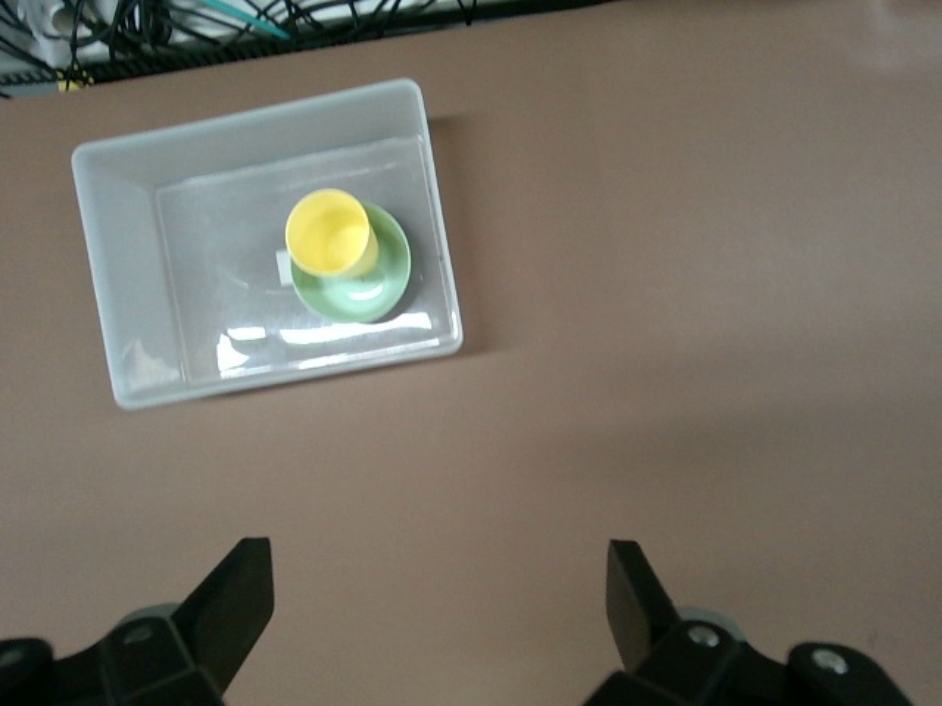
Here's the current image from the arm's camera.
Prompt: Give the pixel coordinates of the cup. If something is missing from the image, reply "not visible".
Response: 326,233

